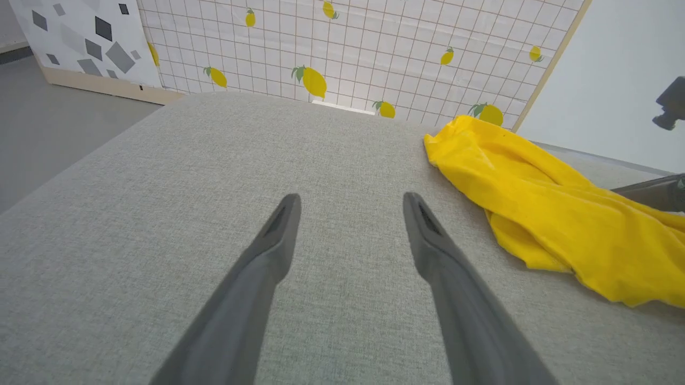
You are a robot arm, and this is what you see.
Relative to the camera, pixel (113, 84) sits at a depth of 97.5 cm.
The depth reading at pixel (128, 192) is 21.4 cm.
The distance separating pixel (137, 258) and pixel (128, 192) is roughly 7.5 cm.
